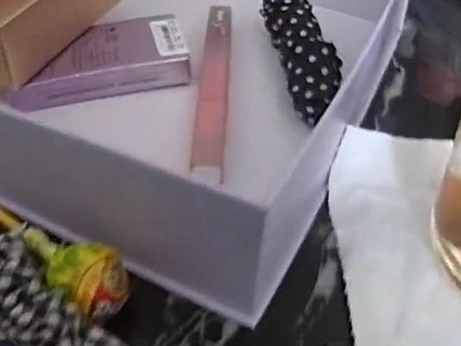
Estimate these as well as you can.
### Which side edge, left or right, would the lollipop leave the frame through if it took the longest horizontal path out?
Right.

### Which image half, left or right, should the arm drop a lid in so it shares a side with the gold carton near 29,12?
Left.

